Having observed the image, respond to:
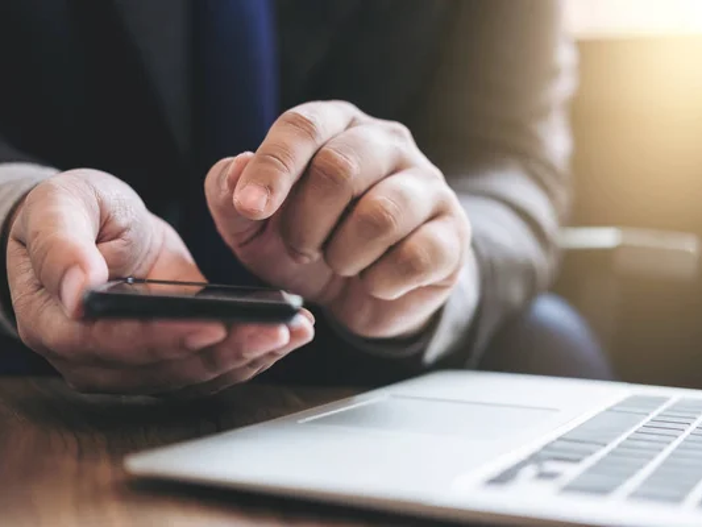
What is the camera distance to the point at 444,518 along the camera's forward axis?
243 millimetres

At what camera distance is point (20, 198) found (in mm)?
463

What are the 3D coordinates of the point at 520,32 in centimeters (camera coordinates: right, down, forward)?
(17, -23, 87)

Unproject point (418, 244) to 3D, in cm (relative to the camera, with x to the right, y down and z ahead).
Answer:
(3, -1, 44)

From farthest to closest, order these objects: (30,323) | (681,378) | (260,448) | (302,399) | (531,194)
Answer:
(681,378) → (531,194) → (302,399) → (30,323) → (260,448)

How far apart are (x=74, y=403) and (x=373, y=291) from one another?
160 mm

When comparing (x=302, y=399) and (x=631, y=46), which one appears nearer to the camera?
(x=302, y=399)

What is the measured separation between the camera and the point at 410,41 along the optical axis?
2.79 ft

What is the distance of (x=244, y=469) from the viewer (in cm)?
27

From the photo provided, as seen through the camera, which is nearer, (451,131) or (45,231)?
(45,231)

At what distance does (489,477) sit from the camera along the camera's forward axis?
261 mm

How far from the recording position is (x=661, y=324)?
135 centimetres

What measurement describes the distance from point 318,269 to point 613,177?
1.01 meters

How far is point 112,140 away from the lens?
721mm

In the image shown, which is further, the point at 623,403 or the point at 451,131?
the point at 451,131

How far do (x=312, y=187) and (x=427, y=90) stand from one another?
19.2 inches

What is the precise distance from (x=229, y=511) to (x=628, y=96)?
1293mm

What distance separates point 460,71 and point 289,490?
0.67 m

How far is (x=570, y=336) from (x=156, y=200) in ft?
1.18

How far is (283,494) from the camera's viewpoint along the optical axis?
262 mm

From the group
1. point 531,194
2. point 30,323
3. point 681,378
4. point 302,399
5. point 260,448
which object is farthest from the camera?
point 681,378

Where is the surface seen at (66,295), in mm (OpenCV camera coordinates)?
(-104, 12, 323)

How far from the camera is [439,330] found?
0.57 meters
